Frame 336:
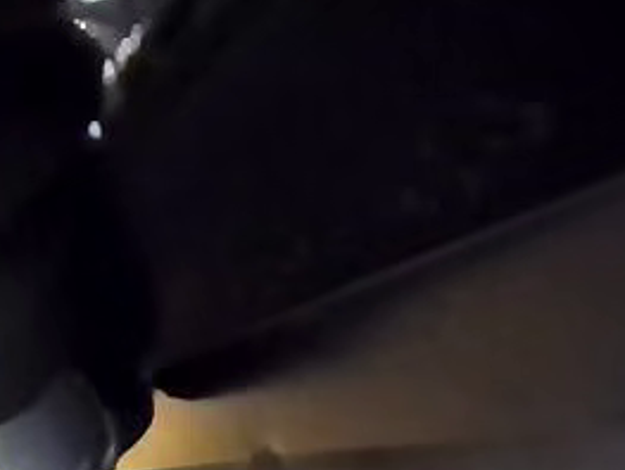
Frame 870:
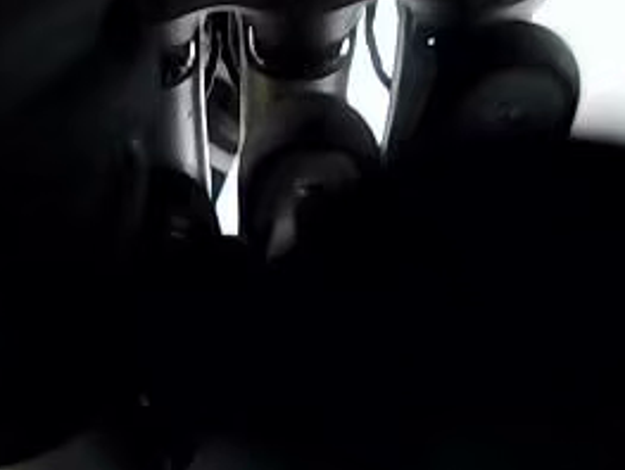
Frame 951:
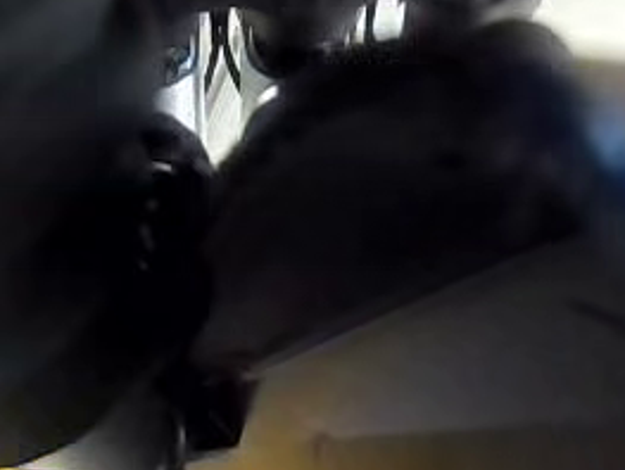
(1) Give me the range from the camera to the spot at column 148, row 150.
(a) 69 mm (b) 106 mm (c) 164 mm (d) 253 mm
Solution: a
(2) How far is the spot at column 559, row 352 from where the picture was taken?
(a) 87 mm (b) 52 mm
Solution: b
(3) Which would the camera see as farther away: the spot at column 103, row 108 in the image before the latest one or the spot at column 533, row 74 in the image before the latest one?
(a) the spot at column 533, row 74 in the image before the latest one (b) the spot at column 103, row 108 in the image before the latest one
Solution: a
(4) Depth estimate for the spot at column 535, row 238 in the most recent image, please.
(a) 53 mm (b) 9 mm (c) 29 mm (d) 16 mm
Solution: a
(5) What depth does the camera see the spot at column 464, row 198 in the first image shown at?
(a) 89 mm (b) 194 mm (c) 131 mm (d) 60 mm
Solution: d
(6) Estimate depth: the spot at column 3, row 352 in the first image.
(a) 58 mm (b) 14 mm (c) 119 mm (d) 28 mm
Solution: a
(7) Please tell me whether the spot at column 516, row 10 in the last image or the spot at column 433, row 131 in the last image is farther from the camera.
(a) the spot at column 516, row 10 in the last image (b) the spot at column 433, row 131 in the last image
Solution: a
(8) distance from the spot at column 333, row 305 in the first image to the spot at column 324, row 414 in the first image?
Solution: 11 mm.
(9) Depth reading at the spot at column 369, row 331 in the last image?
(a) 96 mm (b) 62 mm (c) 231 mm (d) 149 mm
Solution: b
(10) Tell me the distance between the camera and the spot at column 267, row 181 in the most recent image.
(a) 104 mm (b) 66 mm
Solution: b
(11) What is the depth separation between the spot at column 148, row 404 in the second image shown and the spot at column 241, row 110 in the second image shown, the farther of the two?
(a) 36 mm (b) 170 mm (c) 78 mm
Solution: a
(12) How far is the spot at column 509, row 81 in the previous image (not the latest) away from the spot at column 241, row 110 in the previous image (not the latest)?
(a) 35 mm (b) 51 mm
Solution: b
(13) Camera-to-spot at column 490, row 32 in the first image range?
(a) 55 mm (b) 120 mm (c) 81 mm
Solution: a
